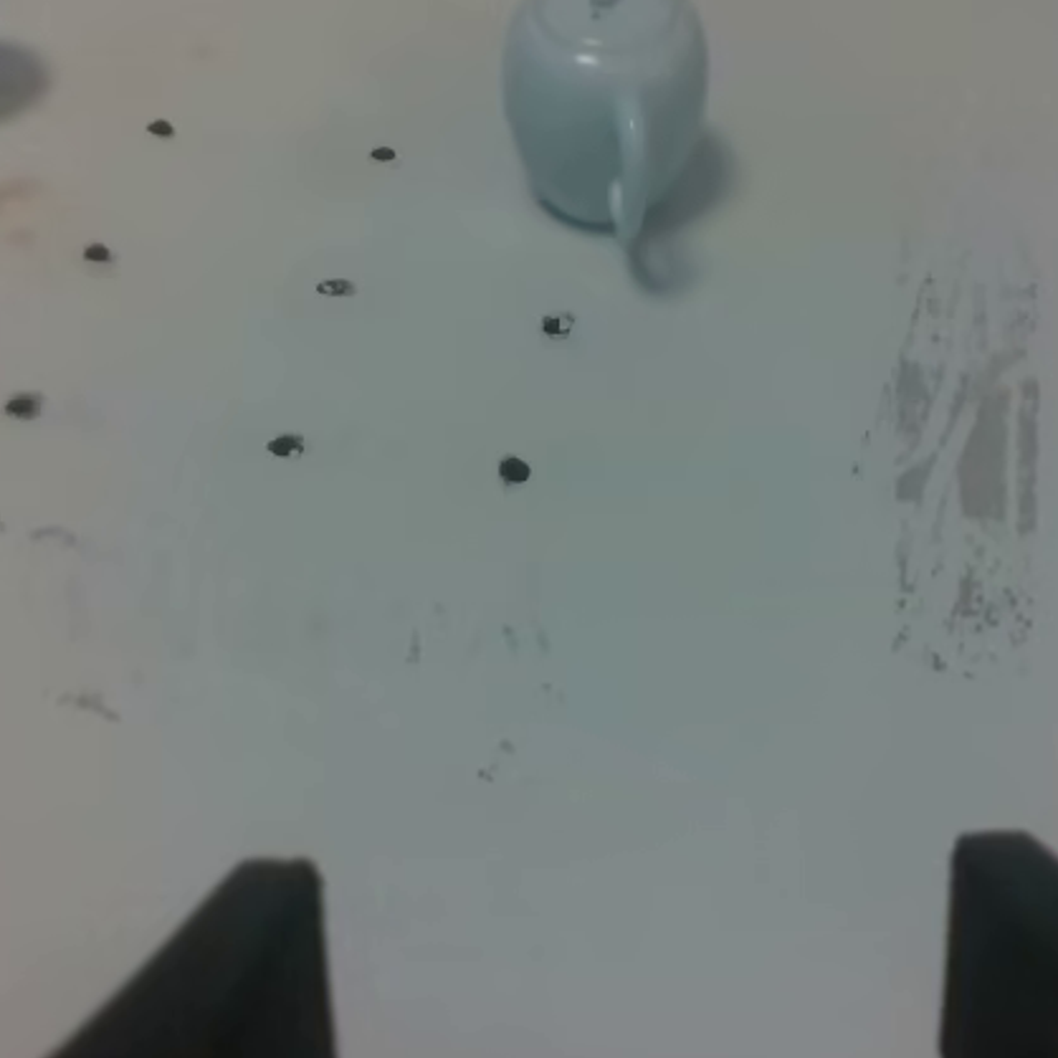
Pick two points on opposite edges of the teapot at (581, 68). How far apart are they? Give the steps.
Actual size ≈ 7.3 cm
Opposite edges: (509, 28), (698, 135)
Size in the image = √((698 - 509)² + (135 - 28)²) = 217 px
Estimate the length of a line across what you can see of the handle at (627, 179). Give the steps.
Actual size ≈ 5.2 cm
Opposite edges: (627, 92), (627, 246)
Size in the image = 246 - 92 = 154 px
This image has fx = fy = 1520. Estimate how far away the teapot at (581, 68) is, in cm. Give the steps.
Depth = focal length × actual size / size in the image = 1520 × 7.3 / 217 = 51.1 cm
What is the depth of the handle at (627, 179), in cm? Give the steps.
Depth = focal length × actual size / size in the image = 1520 × 5.2 / 154 = 51.3 cm
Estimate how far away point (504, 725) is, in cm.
40.8
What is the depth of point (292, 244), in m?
0.539
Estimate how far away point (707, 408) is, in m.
0.485
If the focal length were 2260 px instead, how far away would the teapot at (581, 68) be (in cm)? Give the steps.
Depth = focal length × actual size / size in the image = 2260 × 7.3 / 217 = 76.0 cm
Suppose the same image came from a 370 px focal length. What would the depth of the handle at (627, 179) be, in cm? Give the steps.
Depth = focal length × actual size / size in the image = 370 × 5.2 / 154 = 12.5 cm
